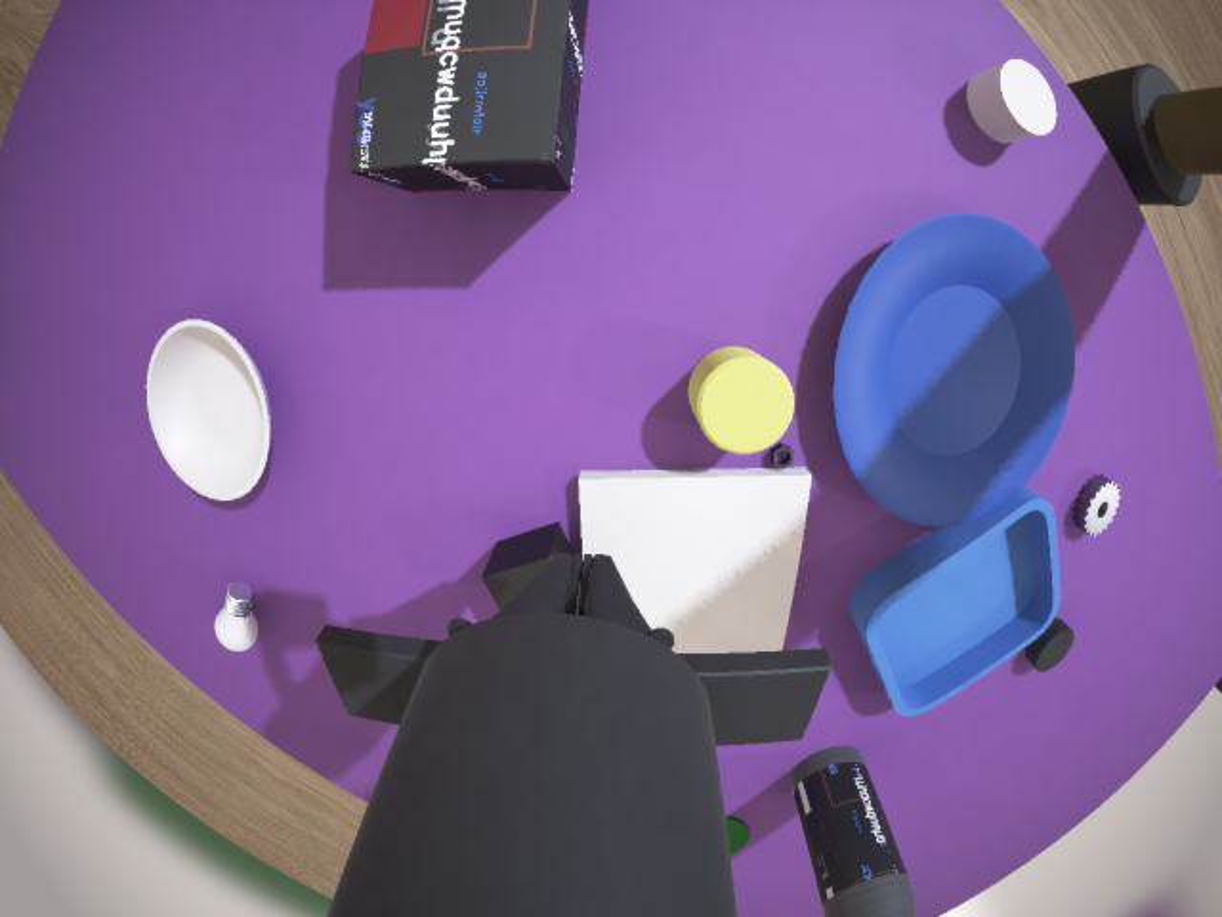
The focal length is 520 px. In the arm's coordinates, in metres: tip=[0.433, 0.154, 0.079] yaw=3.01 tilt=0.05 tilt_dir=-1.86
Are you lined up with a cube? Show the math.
Cube: at (522, 560)
Spot straight below the gripper: (597, 450)
Gap right in the picture: about -0.030 m
Gap up in the picture: about -0.039 m
Picture right, in the arm's axes = (cos(yaw), sin(yaw)) = (cos(3.01), sin(3.01)) = (-0.991, 0.131)
Picture up, in the arm's axes = (-sin(yaw), cos(yaw)) = (-0.131, -0.991)
Move = gap right * picture right + gap up * picture up = -0.030 * (-0.991, 0.131) + (-0.039) * (-0.131, -0.991) = (0.035, 0.035) m
Target = tip + move = (0.433, 0.154) + (0.035, 0.035) = (0.468, 0.189) m
Distance to move = sqrt(0.035^2 + 0.035^2) = 0.049 m
Lined up (within 0.02 m)? 0.049 >= 0.02, so no
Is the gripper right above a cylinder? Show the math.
Cylinder: at (741, 400)
Spot straight below the gripper: (597, 450)
Gap right in the picture: about 0.053 m
Gap up in the picture: about 0.031 m
Picture right, in the arm's axes = (cos(yaw), sin(yaw)) = (cos(3.01), sin(3.01)) = (-0.991, 0.131)
Picture up, in the arm's axes = (-sin(yaw), cos(yaw)) = (-0.131, -0.991)
Move = gap right * picture right + gap up * picture up = 0.053 * (-0.991, 0.131) + 0.031 * (-0.131, -0.991) = (-0.057, -0.024) m
Target = tip + move = (0.433, 0.154) + (-0.057, -0.024) = (0.376, 0.130) m
Distance to move = sqrt((-0.057)^2 + (-0.024)^2) = 0.062 m
Lined up (within 0.02 m)? 0.062 >= 0.02, so no
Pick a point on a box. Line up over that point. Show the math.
Box: at (470, 94)
Spot straight below the gripper: (597, 450)
Gap right in the picture: about -0.037 m
Gap up in the picture: about 0.132 m
Picture right, in the arm's axes = (cos(yaw), sin(yaw)) = (cos(3.01), sin(3.01)) = (-0.991, 0.131)
Picture up, in the arm's axes = (-sin(yaw), cos(yaw)) = (-0.131, -0.991)
Move = gap right * picture right + gap up * picture up = -0.037 * (-0.991, 0.131) + 0.132 * (-0.131, -0.991) = (0.019, -0.136) m
Target = tip + move = (0.433, 0.154) + (0.019, -0.136) = (0.452, 0.018) m
Distance to move = sqrt(0.019^2 + (-0.136)^2) = 0.137 m
Lined up already (within 0.02 m)? 0.137 >= 0.02, so no
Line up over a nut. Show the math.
Nut: at (781, 463)
Spot straight below the gripper: (597, 450)
Gap right in the picture: about 0.081 m
Gap up in the picture: about -0.003 m
Picture right, in the arm's axes = (cos(yaw), sin(yaw)) = (cos(3.01), sin(3.01)) = (-0.991, 0.131)
Picture up, in the arm's axes = (-sin(yaw), cos(yaw)) = (-0.131, -0.991)
Move = gap right * picture right + gap up * picture up = 0.081 * (-0.991, 0.131) + (-0.003) * (-0.131, -0.991) = (-0.080, 0.014) m
Target = tip + move = (0.433, 0.154) + (-0.080, 0.014) = (0.353, 0.168) m
Distance to move = sqrt((-0.080)^2 + 0.014^2) = 0.081 m
Lined up already (within 0.02 m)? 0.081 >= 0.02, so no
